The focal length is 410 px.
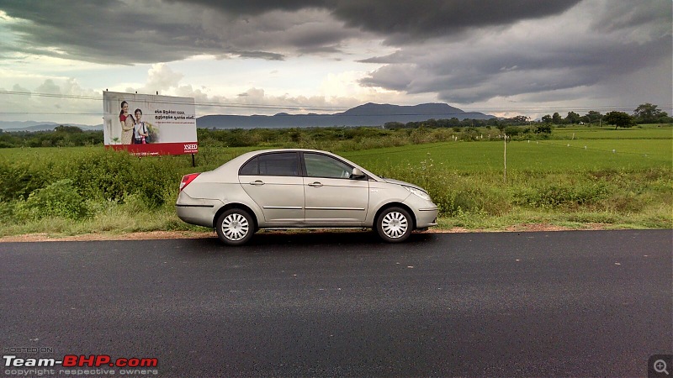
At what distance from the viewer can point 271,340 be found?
362 cm

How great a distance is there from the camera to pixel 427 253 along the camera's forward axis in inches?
255

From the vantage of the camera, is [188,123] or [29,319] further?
[188,123]

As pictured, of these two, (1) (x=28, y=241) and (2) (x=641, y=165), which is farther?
(2) (x=641, y=165)

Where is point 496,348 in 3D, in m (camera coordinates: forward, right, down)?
(3.49, 1.37, 1.36)

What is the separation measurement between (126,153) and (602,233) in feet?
41.4

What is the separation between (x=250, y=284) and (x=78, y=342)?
1915mm

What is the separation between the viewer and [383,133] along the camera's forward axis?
50.2 m

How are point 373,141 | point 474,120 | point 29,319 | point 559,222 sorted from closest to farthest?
point 29,319 → point 559,222 → point 373,141 → point 474,120

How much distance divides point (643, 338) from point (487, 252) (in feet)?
9.59

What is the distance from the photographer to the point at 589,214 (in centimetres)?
962

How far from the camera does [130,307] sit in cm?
435

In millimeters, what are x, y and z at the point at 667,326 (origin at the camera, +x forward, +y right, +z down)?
(3877, 3144, 1306)

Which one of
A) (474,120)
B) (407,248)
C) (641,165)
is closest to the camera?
(407,248)

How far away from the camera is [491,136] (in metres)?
51.0

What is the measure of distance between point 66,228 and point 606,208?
14.4 meters

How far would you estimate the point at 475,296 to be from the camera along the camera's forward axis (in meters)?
4.67

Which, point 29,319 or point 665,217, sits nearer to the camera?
point 29,319

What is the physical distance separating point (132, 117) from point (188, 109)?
3.67 metres

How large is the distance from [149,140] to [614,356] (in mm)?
22241

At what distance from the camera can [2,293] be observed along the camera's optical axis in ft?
15.5

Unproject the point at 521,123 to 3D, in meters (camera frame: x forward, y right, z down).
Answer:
(50.06, 22.65, -8.00)

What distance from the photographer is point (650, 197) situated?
13.4 meters
